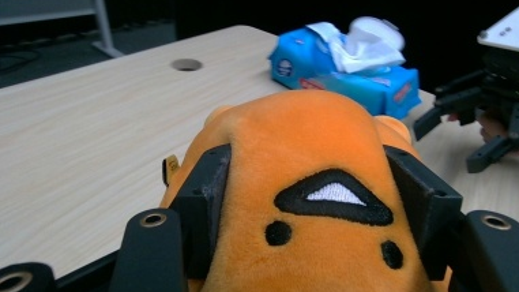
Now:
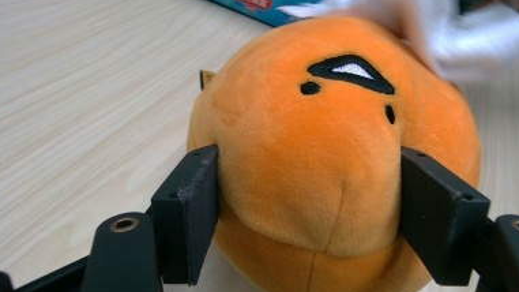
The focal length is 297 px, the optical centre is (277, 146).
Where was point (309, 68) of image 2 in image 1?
moved
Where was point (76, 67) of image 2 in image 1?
[197, 134]
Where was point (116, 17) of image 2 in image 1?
[218, 95]
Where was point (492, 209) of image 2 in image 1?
hidden
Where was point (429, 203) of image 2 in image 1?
on the gripper
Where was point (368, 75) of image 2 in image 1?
moved
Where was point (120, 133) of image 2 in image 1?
hidden
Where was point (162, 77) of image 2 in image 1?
hidden
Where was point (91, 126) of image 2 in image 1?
hidden
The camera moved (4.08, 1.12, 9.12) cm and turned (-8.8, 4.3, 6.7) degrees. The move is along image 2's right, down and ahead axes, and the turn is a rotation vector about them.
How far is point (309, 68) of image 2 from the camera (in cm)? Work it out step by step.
Match in image 1: it moved, so can't triangulate
Depth ≈ 8.5 cm
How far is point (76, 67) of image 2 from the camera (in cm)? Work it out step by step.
Match in image 1: (197, 134)
Lens distortion: small
Without the rotation = (197, 134) rotated by (8.8, -4.3, -6.7) degrees = (167, 98)
Parallax in x = 167 − 76 = 91 px
Pixels from centre = 167 − 277 = -110 px
Depth = (focal length × move right − pixels from centre × move ahead) ÷ parallax = (297 × 4.08 − (-110) × 9.12) ÷ 91 = (1211.76 − (-1003.2)) ÷ 91 = 2214.96 ÷ 91 = 24.3 cm
